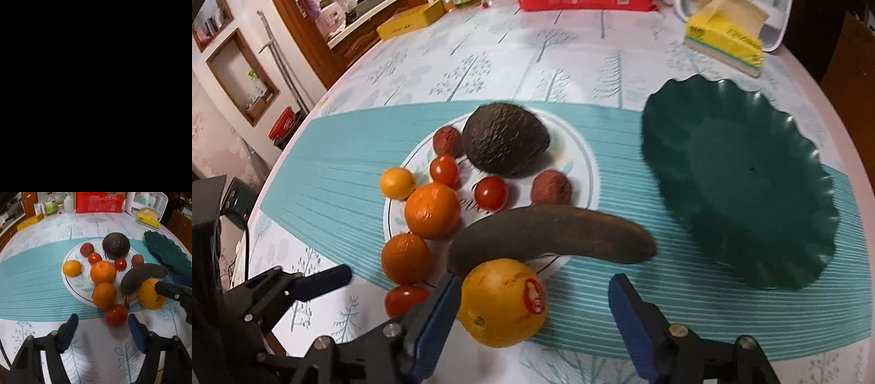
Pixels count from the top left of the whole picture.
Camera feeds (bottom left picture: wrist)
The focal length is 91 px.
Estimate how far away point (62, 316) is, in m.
0.14
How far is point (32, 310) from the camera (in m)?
0.13
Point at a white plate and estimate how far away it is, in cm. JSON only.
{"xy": [79, 286], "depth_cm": 16.4}
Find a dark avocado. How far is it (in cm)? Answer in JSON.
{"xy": [116, 247], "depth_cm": 16.3}
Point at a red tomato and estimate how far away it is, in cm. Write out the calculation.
Pixel: (116, 315)
Endpoints: (116, 304), (116, 327)
Apparent size = 327 - 304 = 23 px
Real size ≈ 3.2 cm
Depth = focal length · real size / apparent size = 91 · 3.2 / 23 = 12.7 cm
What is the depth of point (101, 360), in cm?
11.3
